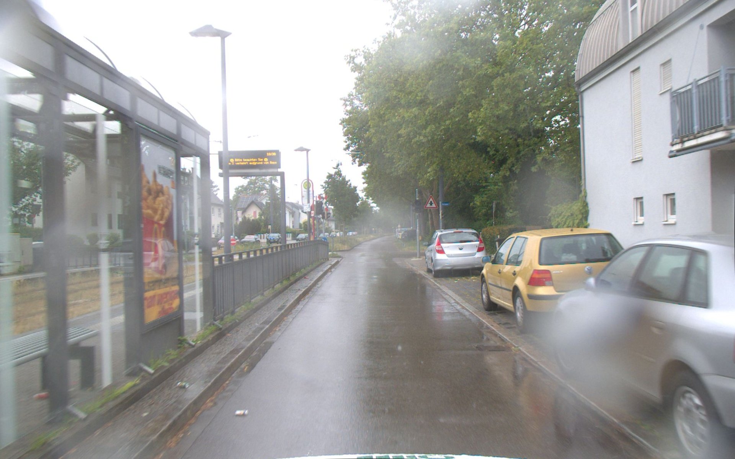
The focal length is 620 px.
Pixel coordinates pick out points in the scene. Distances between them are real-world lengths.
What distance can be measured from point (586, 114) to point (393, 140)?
10.7m

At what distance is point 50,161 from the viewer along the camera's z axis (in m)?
4.15

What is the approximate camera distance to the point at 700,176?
13.1 m

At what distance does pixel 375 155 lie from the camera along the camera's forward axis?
56796 mm

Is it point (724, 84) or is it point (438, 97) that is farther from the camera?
point (438, 97)

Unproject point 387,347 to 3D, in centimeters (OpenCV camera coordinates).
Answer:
(19, 155, 830)

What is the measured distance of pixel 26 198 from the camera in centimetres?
380

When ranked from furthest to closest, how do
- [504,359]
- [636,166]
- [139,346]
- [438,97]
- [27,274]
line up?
[438,97] > [636,166] > [504,359] > [139,346] > [27,274]

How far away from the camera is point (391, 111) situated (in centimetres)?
3323

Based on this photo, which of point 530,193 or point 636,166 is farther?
point 530,193

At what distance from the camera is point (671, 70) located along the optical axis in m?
14.3

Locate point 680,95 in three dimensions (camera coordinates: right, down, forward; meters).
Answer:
(6.02, -2.44, 12.11)

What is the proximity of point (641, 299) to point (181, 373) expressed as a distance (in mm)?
4379

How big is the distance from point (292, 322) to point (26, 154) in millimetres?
7190

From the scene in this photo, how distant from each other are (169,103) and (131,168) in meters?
1.68

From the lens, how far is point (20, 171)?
379 cm

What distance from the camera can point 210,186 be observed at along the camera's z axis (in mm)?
8327

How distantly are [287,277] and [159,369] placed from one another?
10068mm

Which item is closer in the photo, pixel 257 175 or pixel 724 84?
pixel 724 84

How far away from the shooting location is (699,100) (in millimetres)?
11429

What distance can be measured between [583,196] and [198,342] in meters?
15.4

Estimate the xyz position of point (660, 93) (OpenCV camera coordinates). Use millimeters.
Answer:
(6842, -3021, 14752)

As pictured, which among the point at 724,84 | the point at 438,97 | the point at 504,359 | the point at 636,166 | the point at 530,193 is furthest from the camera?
the point at 530,193
